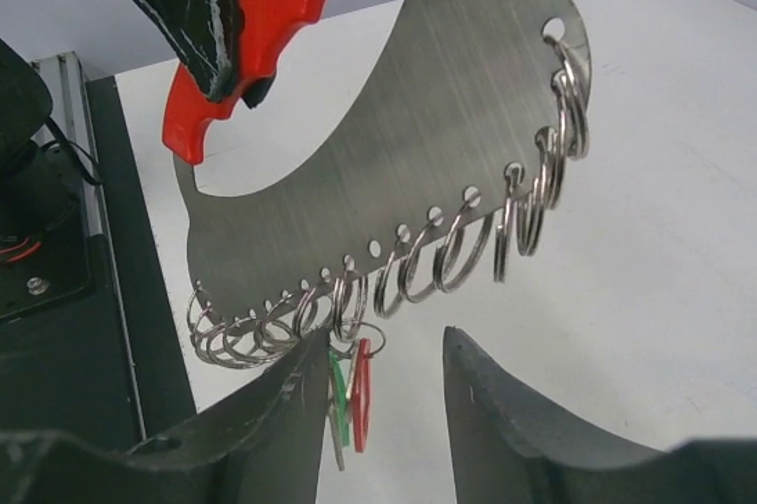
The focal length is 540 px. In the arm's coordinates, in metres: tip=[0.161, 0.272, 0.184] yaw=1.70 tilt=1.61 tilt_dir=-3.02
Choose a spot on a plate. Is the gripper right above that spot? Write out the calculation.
Plate: pixel (389, 135)
Spot straight below the gripper: (385, 343)
Offset right in the image ≈ 0.004 m
Offset up in the image ≈ 0.017 m
Image right, in the arm's axes = (cos(yaw), sin(yaw)) = (cos(1.70), sin(1.70)) = (-0.129, 0.992)
Image up, in the arm's axes = (-sin(yaw), cos(yaw)) = (-0.992, -0.129)
Move = offset right · image right + offset up · image up = 0.004 · (-0.129, 0.992) + 0.017 · (-0.992, -0.129) = (-0.017, 0.002) m
New position = tip + move = (0.161, 0.272) + (-0.017, 0.002) = (0.144, 0.274) m
Length of the move = √((-0.017)² + 0.002²) = 0.017 m
Lined up (within 0.02 m)? 0.017 < 0.02, so yes
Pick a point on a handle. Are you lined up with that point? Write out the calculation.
Handle: pixel (271, 10)
Spot straight below the gripper: (385, 343)
Offset right in the image ≈ -0.024 m
Offset up in the image ≈ 0.051 m
Image right, in the arm's axes = (cos(yaw), sin(yaw)) = (cos(1.70), sin(1.70)) = (-0.129, 0.992)
Image up, in the arm's axes = (-sin(yaw), cos(yaw)) = (-0.992, -0.129)
Move = offset right · image right + offset up · image up = -0.024 · (-0.129, 0.992) + 0.051 · (-0.992, -0.129) = (-0.047, -0.030) m
New position = tip + move = (0.161, 0.272) + (-0.047, -0.030) = (0.114, 0.242) m
Length of the move = √((-0.047)² + (-0.030)²) = 0.056 m
Lined up (within 0.02 m)? 0.056 ≥ 0.02, so no
